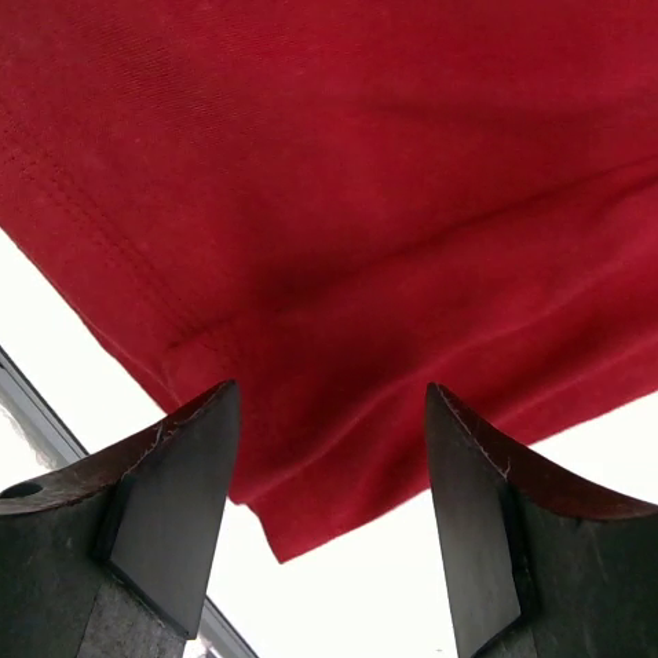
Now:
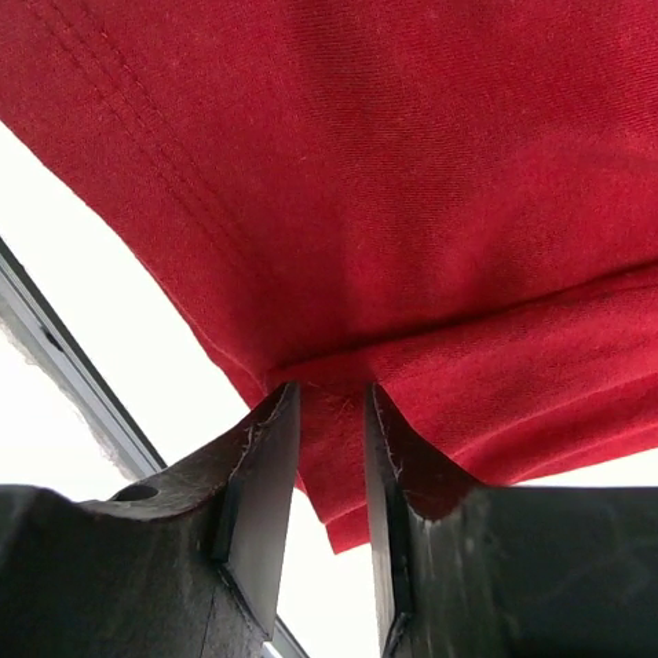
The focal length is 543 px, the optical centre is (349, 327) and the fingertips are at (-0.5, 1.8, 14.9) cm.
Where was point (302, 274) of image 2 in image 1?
[162, 250]
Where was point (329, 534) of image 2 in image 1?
[269, 537]
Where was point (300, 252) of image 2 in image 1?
[155, 230]
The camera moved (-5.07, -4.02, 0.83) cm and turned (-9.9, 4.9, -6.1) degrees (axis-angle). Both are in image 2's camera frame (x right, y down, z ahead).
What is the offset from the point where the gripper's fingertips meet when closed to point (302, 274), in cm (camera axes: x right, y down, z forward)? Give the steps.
Match in image 1: (162, 250)
Lens distortion: small
Without the rotation = (162, 250) rotated by (9.9, -4.9, 6.1) degrees = (114, 122)
Parallax in x = 114 − 302 = -188 px
Pixels from centre = 114 − 349 = -235 px
Depth = (focal length × move right − pixels from centre × move ahead) / parallax = (543 × (-5.07) − (-235) × 0.83) / (-188) = (-2753.01 − (-195.05)) / (-188) = -2557.96 / (-188) = 13.6 cm
Right of the camera = (x − centre x) × depth / focal length = (302 − 349) × 13.6 / 543 = -1.2 cm
Down from the camera = (y − centre y) × depth / focal length = (274 − 327) × 13.6 / 543 = -1.3 cm
From the fingertips = (right, down, depth) − fingertips = (-1.2, -1.3, 13.6) − (-0.5, 1.8, 14.9) = (-0.7, -3.1, -1.3) cm
If I closed now, would that point be between the fingertips? no
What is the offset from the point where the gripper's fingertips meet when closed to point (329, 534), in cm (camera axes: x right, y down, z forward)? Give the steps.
Match in image 1: (269, 537)
Lens distortion: small
Without the rotation = (269, 537) rotated by (9.9, -4.9, 6.1) degrees = (209, 426)
Parallax in x = 209 − 329 = -120 px
Pixels from centre = 209 − 349 = -140 px
Depth = (focal length × move right − pixels from centre × move ahead) / parallax = (543 × (-5.07) − (-140) × 0.83) / (-120) = (-2753.01 − (-116.2)) / (-120) = -2636.81 / (-120) = 22.0 cm
Right of the camera = (x − centre x) × depth / focal length = (329 − 349) × 22.0 / 543 = -0.8 cm
Down from the camera = (y − centre y) × depth / focal length = (534 − 327) × 22.0 / 543 = 8.4 cm
From the fingertips = (right, down, depth) − fingertips = (-0.8, 8.4, 22.0) − (-0.5, 1.8, 14.9) = (-0.3, 6.6, 7.1) cm
If I closed now, would that point be between the fingertips? no
